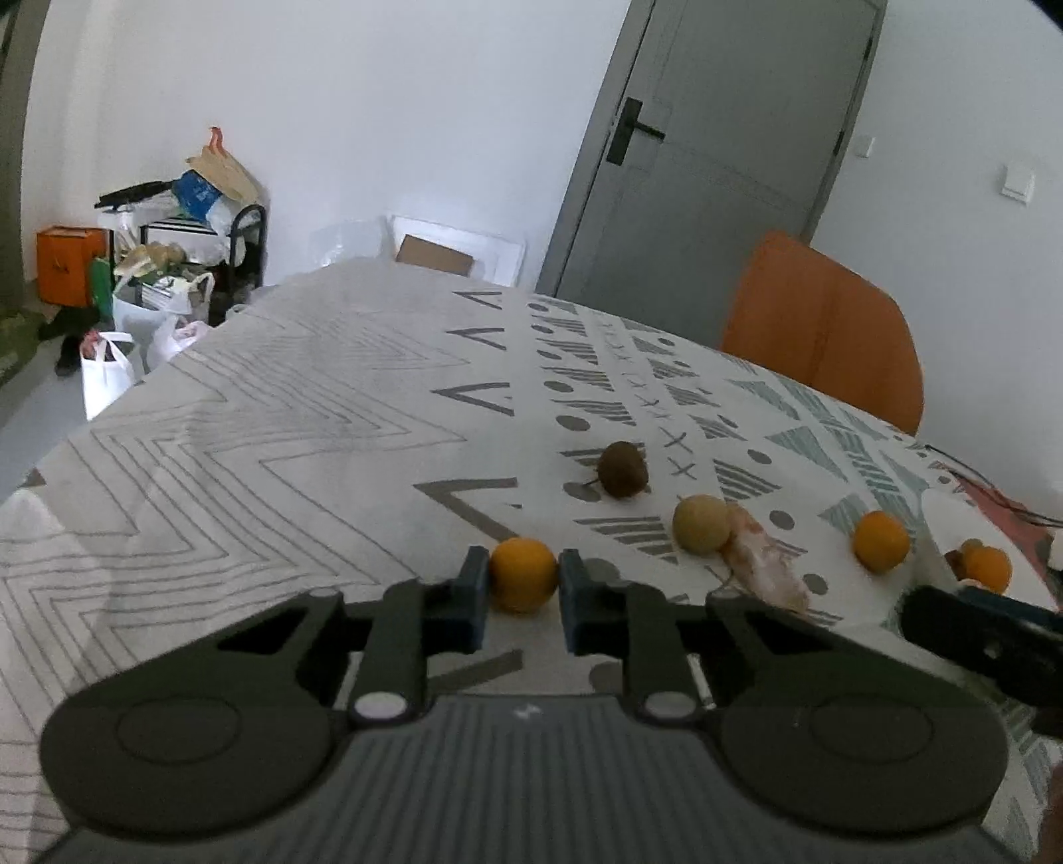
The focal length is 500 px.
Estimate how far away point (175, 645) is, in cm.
11.0
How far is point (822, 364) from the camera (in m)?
0.764
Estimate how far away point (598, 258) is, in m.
1.595
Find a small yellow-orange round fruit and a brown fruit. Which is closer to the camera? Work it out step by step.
Small yellow-orange round fruit: at (522, 565), depth ≈ 13.7 cm
Brown fruit: at (622, 466), depth ≈ 23.1 cm
Depths: 13.7 < 23.1
Closer: small yellow-orange round fruit
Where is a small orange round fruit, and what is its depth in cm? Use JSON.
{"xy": [880, 538], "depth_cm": 23.6}
